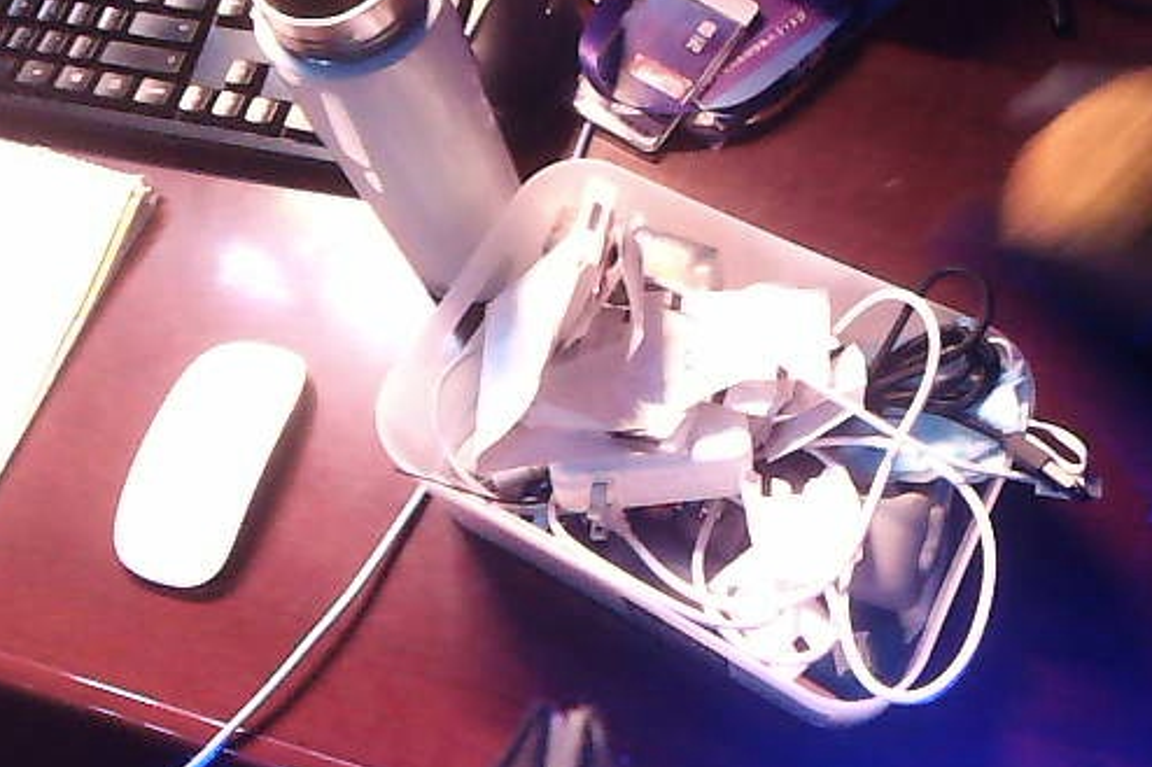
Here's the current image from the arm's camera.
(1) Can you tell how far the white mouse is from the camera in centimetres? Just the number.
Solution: 48.3
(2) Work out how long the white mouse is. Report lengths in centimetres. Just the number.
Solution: 11.5
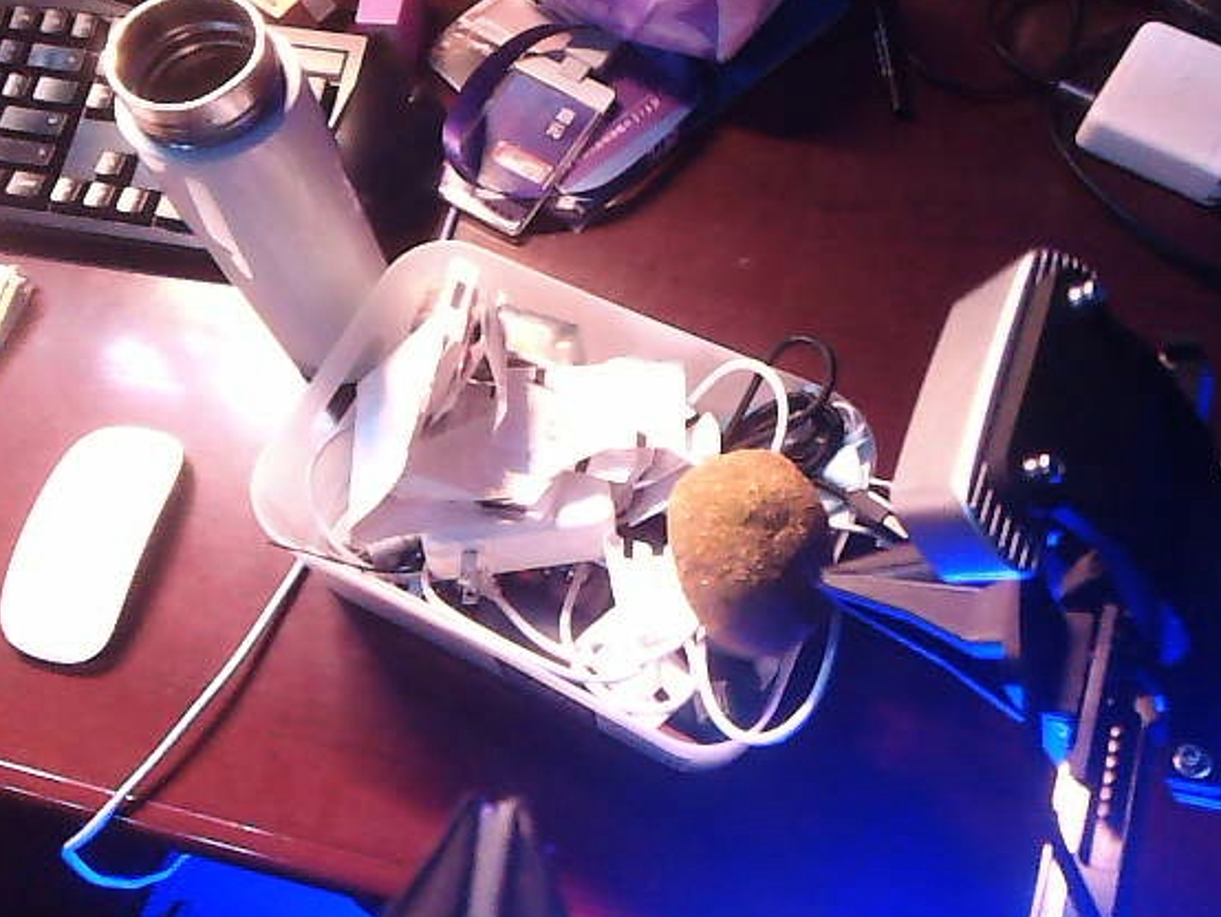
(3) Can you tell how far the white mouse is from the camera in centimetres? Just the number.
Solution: 47.7
